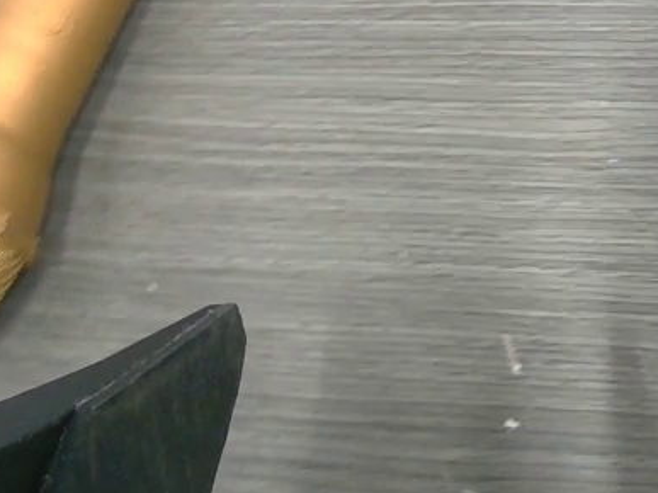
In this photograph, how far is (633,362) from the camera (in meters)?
0.177

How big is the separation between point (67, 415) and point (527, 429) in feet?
0.381

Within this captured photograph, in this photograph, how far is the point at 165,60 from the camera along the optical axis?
244mm

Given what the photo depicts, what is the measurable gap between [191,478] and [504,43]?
156mm

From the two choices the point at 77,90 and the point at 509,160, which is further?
the point at 77,90

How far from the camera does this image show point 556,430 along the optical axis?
0.175 meters

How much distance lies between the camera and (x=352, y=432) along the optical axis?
18.7 cm

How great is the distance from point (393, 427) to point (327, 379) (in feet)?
0.070

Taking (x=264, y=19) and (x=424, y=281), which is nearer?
(x=424, y=281)

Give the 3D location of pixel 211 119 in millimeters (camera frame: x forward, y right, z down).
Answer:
(232, -34, -38)

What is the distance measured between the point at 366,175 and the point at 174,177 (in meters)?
0.057

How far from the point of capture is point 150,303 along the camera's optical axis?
0.698 ft

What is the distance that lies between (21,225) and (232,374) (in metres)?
0.083

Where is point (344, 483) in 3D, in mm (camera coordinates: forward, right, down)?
(183, 4, 58)

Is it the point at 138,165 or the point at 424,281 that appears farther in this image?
the point at 138,165

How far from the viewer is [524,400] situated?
0.180 meters

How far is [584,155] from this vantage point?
0.200 metres

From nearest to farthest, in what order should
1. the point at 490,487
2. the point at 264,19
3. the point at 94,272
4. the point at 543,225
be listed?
the point at 490,487 → the point at 543,225 → the point at 94,272 → the point at 264,19

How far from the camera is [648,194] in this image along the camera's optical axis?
0.629 ft

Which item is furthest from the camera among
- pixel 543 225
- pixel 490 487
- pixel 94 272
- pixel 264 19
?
pixel 264 19

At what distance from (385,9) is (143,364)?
157 millimetres

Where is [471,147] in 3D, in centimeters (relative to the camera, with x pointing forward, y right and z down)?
(21.0, 4.2, -2.9)

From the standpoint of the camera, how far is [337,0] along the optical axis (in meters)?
0.240
